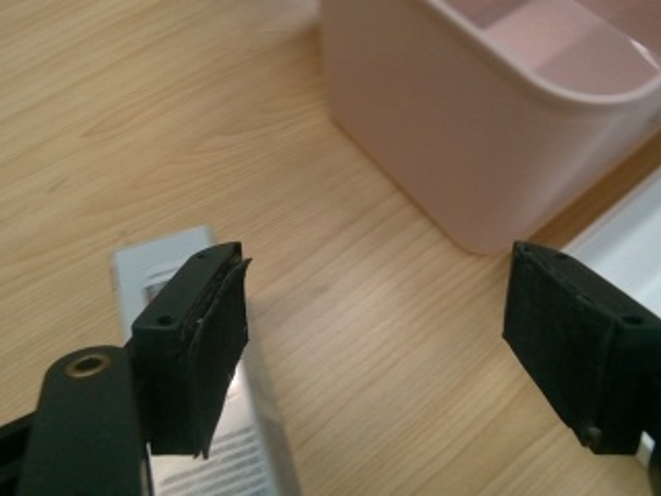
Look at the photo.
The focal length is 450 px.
For this image, determine the depth of the small white-grey box at pixel column 230, row 459. Reply in plain English. In this image, the depth of the small white-grey box at pixel column 230, row 459 is roughly 5.1 inches.
Estimate depth: pixel column 290, row 261. Reply in plain English. The distance between the lens and pixel column 290, row 261 is 9.8 inches.
Pixel column 513, row 218 vs pixel column 168, row 317: is the first one farther from the camera? True or false? True.
is pixel column 170, row 195 further away than 6.1 inches from cam
True or false? True.
